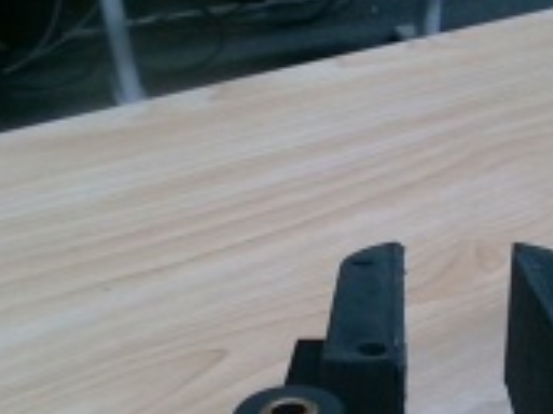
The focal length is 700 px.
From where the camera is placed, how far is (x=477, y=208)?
28.5cm

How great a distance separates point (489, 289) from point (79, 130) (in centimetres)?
20.7

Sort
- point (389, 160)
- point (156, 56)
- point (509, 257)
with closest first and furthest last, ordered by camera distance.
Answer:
point (509, 257), point (389, 160), point (156, 56)

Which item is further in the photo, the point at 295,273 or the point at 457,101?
the point at 457,101

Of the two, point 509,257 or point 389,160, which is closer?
point 509,257

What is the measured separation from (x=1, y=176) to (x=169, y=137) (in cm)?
7.2

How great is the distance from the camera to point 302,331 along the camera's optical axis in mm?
238

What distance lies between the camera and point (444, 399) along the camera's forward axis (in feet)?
0.689

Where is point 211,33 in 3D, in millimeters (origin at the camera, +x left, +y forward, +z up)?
(158, 1933, 450)

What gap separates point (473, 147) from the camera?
0.321 metres

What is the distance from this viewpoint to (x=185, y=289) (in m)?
0.259

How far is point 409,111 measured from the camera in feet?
1.144

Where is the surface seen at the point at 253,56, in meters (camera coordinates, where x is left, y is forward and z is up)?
(0.047, 1.831, 0.375)

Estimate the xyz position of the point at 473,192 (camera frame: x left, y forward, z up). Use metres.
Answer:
(-0.085, 0.293, 0.006)

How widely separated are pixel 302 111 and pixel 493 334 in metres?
0.164

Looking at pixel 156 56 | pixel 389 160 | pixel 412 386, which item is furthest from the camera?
pixel 156 56

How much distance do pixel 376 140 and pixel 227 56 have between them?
1552mm

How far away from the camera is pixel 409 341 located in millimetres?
230

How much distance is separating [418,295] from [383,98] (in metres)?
0.143

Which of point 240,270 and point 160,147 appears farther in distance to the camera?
point 160,147

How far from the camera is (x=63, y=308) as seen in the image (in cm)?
25.6

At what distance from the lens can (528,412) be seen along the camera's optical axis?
8.9 centimetres

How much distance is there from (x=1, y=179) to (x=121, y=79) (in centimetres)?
128.7
